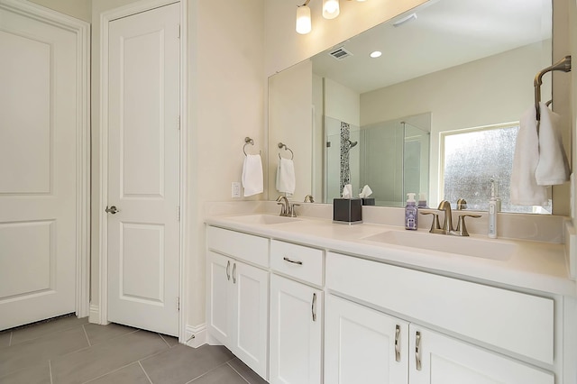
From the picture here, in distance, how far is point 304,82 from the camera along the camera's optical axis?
6.56 ft

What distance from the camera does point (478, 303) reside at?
702mm

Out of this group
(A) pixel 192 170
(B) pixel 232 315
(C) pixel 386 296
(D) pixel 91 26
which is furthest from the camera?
(D) pixel 91 26

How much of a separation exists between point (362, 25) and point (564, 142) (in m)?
1.17

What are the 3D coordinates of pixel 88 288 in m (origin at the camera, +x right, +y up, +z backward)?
(-1.67, -0.81, -2.22)

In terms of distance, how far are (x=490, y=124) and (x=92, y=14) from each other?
2846 millimetres

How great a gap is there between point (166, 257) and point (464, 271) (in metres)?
1.80

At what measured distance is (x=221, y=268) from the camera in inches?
65.5

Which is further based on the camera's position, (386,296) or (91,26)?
(91,26)

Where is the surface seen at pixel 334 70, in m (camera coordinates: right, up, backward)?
(0.31, 0.81, -1.78)

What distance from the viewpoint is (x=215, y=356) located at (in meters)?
1.68

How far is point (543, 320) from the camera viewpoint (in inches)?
24.4

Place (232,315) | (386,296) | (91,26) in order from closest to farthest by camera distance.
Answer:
(386,296), (232,315), (91,26)

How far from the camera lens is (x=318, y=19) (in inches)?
73.4

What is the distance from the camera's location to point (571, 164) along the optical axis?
89cm

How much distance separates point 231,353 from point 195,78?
1.84m

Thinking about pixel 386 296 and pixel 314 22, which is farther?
pixel 314 22

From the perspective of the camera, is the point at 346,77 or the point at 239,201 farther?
the point at 239,201

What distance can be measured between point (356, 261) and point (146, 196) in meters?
1.62

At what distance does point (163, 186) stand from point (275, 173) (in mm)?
856

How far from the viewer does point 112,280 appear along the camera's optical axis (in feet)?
6.64

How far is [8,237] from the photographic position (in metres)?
1.96

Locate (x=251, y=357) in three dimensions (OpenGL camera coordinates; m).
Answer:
(-0.20, -0.87, -1.40)
